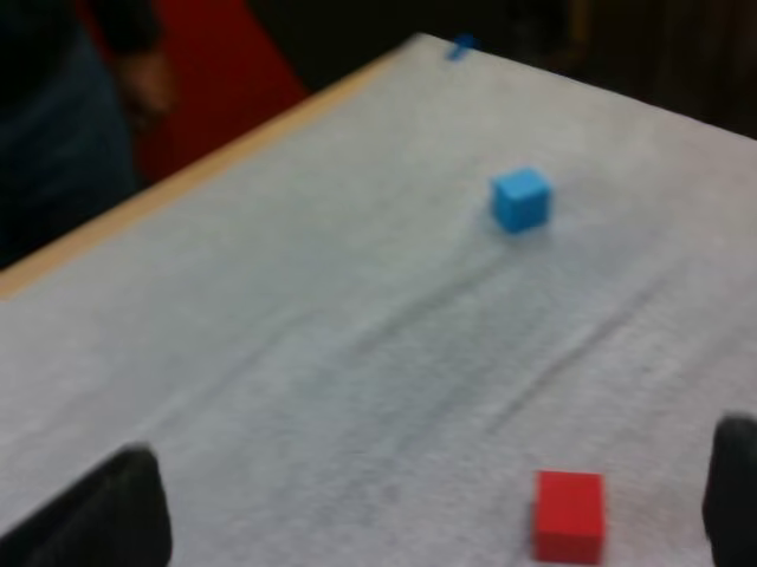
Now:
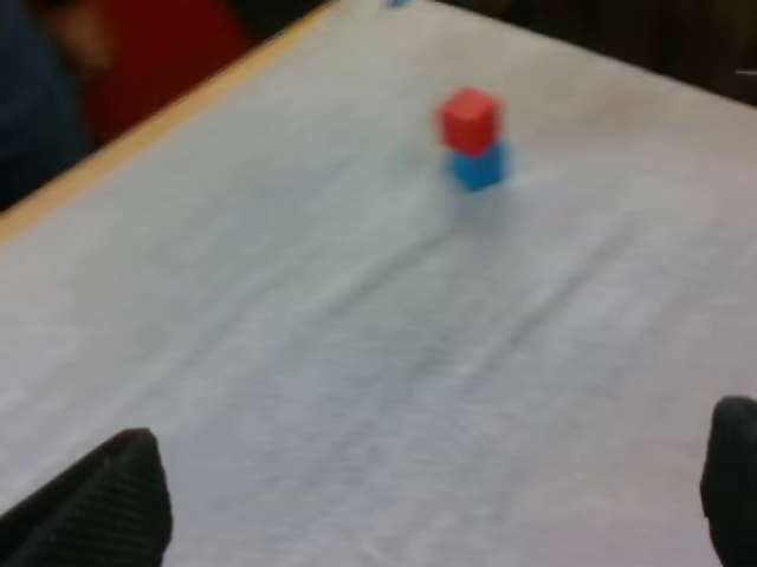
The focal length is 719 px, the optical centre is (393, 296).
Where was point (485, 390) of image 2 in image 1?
[511, 430]
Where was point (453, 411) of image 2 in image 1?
[476, 449]
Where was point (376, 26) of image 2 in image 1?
[432, 77]
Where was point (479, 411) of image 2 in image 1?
[503, 451]
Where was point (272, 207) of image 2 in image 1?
[315, 242]
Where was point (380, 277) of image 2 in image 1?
[413, 312]
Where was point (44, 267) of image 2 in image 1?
[94, 290]
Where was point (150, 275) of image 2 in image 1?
[192, 302]
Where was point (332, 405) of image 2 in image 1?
[355, 436]
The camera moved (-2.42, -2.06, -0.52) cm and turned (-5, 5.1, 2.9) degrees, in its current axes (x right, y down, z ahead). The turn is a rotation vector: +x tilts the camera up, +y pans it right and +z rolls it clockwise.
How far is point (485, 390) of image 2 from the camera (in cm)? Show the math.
Match in image 1: (511, 430)
Lens distortion: small
Without the rotation = (511, 430) rotated by (5, -5.1, -2.9) degrees = (450, 360)
Disparity in x = 450 − 485 = -35 px
Pixels from centre = 450 − 393 = 57 px
Depth = (focal length × move right − pixels from centre × move ahead) ÷ disparity = (719 × (-2.42) − 57 × (-0.52)) ÷ (-35) = (-1739.98 − (-29.64)) ÷ (-35) = -1710.34 ÷ (-35) = 48.9 cm
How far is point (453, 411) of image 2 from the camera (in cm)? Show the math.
Match in image 1: (476, 449)
Lens distortion: small
Without the rotation = (476, 449) rotated by (5, -5.1, -2.9) degrees = (417, 381)
Disparity in x = 417 − 453 = -36 px
Pixels from centre = 417 − 393 = 24 px
Depth = (focal length × move right − pixels from centre × move ahead) ÷ disparity = (719 × (-2.42) − 24 × (-0.52)) ÷ (-36) = (-1739.98 − (-12.48)) ÷ (-36) = -1727.5 ÷ (-36) = 48.0 cm
